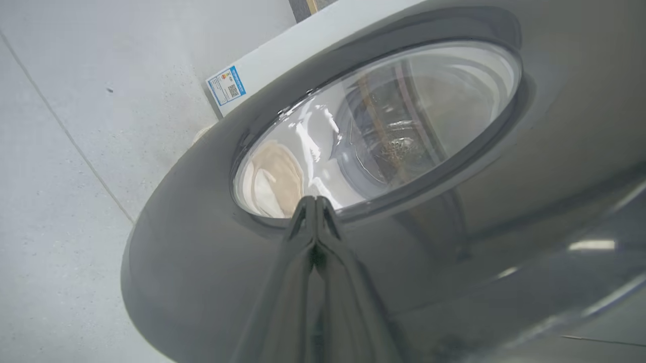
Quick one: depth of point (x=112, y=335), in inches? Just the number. 16.9
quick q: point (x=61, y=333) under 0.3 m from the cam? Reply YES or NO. NO.
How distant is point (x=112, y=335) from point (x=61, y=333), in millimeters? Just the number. 80
